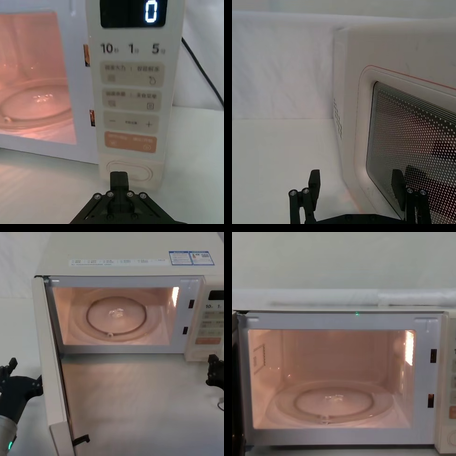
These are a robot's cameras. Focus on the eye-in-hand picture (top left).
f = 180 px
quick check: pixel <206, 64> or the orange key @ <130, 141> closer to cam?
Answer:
The orange key @ <130, 141>.
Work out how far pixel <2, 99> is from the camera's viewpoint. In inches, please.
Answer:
It's roughly 16.0 inches from the lens.
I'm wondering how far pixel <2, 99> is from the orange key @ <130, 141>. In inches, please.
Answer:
It's about 13.2 inches.
